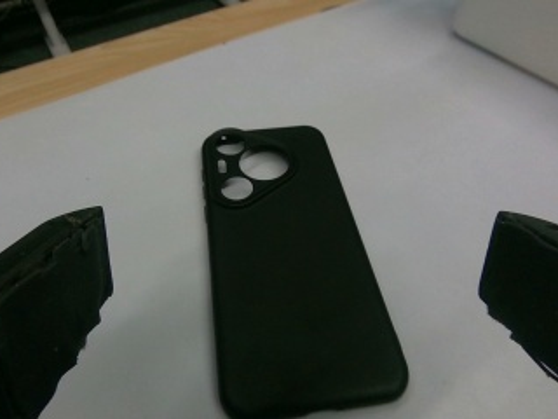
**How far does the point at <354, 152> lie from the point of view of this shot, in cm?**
Roughly 24.7 cm.

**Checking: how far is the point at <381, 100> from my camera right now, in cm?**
Roughly 28.2 cm from the viewpoint.

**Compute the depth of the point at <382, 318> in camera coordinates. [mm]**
Roughly 168 mm from the viewpoint.

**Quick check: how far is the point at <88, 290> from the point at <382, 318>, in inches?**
They're about 5.1 in apart.

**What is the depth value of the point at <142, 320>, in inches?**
About 6.8 in.

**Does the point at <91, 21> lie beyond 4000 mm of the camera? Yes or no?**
no

